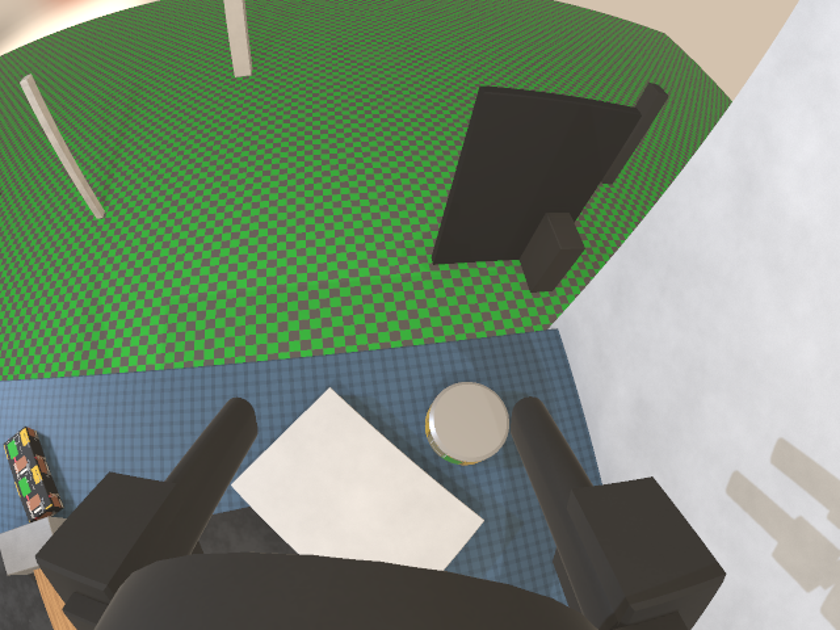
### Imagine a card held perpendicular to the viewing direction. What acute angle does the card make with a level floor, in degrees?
28 deg

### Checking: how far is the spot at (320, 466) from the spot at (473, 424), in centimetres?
15.7 cm

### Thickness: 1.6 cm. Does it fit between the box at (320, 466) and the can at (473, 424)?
yes

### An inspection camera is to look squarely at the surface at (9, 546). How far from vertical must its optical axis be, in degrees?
0 deg

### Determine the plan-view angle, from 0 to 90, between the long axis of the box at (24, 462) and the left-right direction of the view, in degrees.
50 deg

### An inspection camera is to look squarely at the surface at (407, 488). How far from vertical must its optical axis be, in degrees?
0 deg

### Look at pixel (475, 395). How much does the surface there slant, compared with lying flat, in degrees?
0 deg

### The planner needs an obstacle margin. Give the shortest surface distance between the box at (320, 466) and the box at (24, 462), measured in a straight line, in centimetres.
23.1 cm

